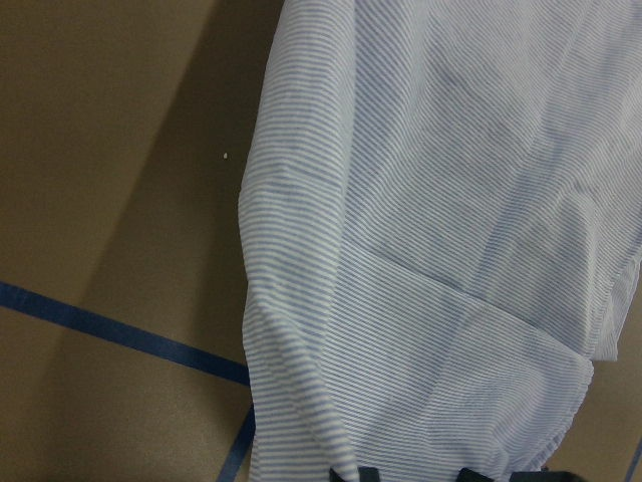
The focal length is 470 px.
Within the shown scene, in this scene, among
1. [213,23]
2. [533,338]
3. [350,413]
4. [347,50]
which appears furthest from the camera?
[533,338]

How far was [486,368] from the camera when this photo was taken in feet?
1.001

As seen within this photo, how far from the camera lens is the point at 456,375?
29.4cm

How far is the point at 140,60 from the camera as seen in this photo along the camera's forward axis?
0.695 feet

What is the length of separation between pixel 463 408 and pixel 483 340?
44 millimetres

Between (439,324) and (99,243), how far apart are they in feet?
0.643

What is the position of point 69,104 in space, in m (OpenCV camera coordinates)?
(-0.109, -0.060, 0.202)

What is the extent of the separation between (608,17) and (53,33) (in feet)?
1.136

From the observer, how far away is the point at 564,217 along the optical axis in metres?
0.322

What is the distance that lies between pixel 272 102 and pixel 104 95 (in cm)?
7.9

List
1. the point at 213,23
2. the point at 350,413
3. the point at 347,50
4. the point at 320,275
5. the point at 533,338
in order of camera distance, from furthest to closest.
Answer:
the point at 533,338 > the point at 350,413 > the point at 213,23 > the point at 347,50 > the point at 320,275

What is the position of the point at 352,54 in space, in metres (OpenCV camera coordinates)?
(0.014, -0.083, 0.205)

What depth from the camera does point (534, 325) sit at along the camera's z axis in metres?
0.324

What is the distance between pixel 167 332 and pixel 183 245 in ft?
0.144

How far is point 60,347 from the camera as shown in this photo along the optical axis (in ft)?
0.687

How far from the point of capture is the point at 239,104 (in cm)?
23.2

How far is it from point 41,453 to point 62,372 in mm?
39

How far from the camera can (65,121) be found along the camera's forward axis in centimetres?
20.2

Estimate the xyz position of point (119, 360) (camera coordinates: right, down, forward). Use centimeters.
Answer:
(-9.6, 5.6, 22.1)

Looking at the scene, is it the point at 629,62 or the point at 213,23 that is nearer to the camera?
the point at 213,23

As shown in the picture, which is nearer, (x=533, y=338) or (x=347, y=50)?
(x=347, y=50)

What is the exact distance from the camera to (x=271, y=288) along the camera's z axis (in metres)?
0.177

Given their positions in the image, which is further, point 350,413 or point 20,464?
point 350,413
